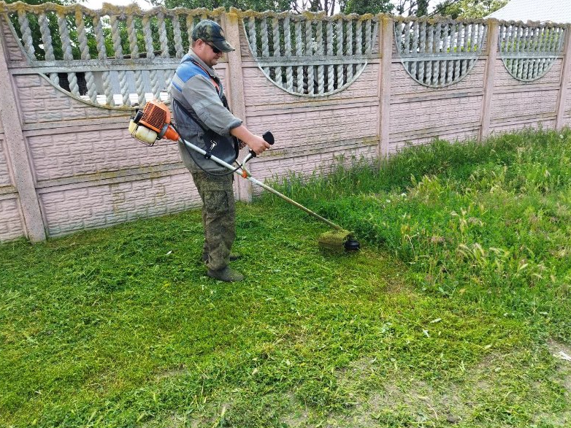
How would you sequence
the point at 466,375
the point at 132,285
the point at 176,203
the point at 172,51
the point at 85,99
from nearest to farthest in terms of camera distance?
the point at 466,375, the point at 132,285, the point at 85,99, the point at 176,203, the point at 172,51

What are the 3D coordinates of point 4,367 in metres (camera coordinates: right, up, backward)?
(-1.71, -0.93, -2.56)

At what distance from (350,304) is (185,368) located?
1253 mm

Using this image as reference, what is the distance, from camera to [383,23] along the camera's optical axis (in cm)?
560

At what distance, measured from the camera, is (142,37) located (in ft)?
32.1

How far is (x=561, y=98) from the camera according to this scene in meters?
8.19

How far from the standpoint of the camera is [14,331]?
291 centimetres

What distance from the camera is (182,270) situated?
3.63 m

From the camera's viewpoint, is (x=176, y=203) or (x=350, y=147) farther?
(x=350, y=147)

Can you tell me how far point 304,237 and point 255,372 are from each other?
1962 mm

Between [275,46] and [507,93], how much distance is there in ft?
14.9

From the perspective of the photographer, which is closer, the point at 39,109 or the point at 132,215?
the point at 39,109

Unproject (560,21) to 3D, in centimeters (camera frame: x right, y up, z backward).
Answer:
(975, 682, -1509)

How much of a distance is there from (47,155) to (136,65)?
48.3 inches

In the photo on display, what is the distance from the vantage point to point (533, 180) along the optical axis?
5.11 meters

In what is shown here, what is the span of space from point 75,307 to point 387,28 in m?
4.94

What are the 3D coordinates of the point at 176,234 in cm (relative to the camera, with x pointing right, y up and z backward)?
(-111, -20, -429)

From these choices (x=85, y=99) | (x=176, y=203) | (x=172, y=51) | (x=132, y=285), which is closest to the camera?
(x=132, y=285)

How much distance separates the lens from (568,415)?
215 cm

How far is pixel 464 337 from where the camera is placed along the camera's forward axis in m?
2.74

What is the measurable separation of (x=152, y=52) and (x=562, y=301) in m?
4.21

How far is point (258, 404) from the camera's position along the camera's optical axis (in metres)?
2.24
